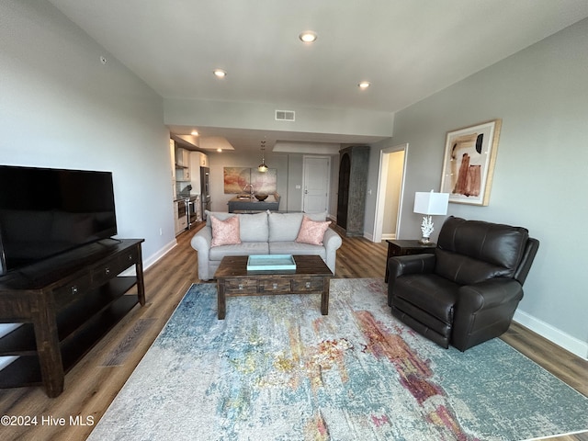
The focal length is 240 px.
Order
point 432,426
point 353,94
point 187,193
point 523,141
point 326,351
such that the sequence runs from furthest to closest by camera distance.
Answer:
1. point 187,193
2. point 353,94
3. point 523,141
4. point 326,351
5. point 432,426

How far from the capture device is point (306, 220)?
3.60 m

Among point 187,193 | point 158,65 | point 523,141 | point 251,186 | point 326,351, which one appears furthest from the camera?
point 251,186

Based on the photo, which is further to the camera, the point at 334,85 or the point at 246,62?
the point at 334,85

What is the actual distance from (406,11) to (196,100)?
11.1ft

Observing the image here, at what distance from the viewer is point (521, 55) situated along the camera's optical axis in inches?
96.1

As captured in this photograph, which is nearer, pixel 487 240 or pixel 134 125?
pixel 487 240

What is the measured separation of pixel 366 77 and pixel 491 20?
134cm

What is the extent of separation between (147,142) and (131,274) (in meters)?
1.91

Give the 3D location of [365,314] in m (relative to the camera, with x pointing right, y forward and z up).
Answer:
(0.74, 2.52, -0.97)

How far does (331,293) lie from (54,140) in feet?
10.1

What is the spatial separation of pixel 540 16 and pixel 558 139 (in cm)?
101

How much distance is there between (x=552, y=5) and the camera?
1.82 metres

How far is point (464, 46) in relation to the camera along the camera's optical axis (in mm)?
2385

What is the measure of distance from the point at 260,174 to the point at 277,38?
20.7ft

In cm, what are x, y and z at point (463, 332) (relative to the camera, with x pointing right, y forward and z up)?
(131, 188, -86)

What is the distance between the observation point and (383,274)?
369 cm

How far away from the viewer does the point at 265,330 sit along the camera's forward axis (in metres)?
2.21

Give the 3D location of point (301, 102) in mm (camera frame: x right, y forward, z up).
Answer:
(133, 4160, 2011)

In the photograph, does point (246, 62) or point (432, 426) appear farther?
point (246, 62)

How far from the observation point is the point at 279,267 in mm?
2451

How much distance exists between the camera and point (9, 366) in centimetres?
161

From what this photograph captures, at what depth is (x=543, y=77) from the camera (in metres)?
2.26
